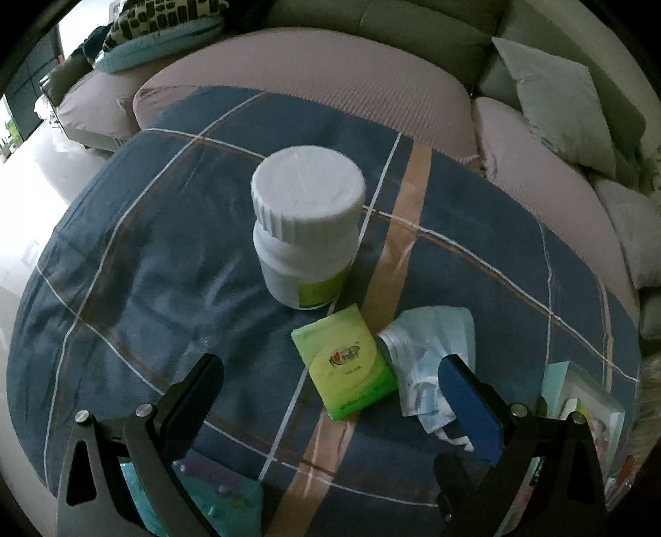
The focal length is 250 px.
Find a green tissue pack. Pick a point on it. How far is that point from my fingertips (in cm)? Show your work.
Where the fingertips would meet: pixel (328, 350), depth ~ 13.1 cm
Green tissue pack: pixel (350, 374), depth ~ 14.7 cm
Ahead = object depth - fingertip depth = 14.7 - 13.1 = 1.6 cm
Right of the fingertips ~ 1.3 cm
Down from the fingertips ~ 2.0 cm
Straight-line distance = sqrt(ahead**2 + right**2 + down**2) = sqrt(1.6**2 + 1.3**2 + 2.0**2) = 2.9 cm
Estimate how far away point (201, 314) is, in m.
0.164
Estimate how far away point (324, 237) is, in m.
0.105
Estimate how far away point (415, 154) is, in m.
0.255
